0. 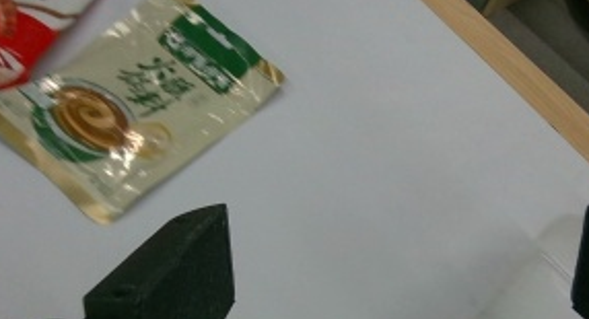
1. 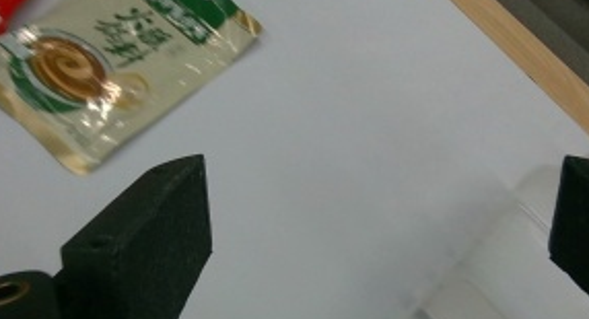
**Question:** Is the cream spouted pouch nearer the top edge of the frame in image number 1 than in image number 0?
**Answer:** yes

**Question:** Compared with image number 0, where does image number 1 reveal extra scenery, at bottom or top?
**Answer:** bottom

